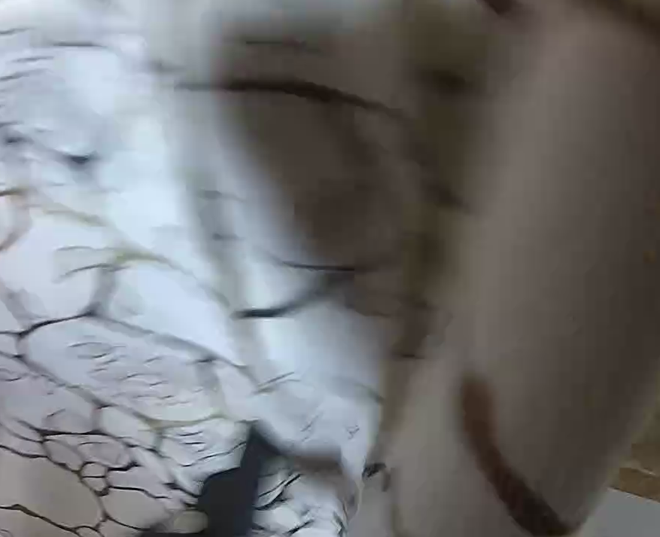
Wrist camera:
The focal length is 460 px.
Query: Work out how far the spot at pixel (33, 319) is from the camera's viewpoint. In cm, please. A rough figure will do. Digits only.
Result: 9
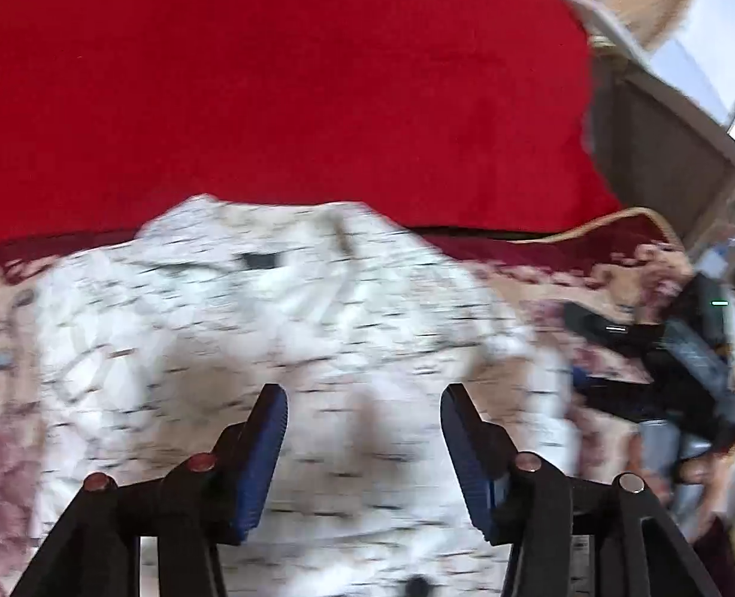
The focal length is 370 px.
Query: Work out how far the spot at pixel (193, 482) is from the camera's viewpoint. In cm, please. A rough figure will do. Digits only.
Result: 7
